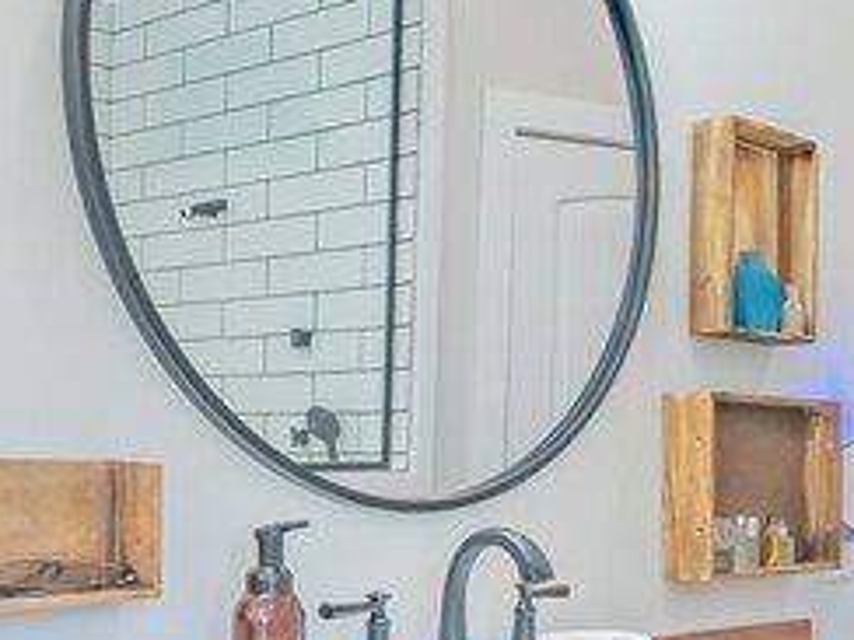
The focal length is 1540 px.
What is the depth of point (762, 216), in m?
2.008
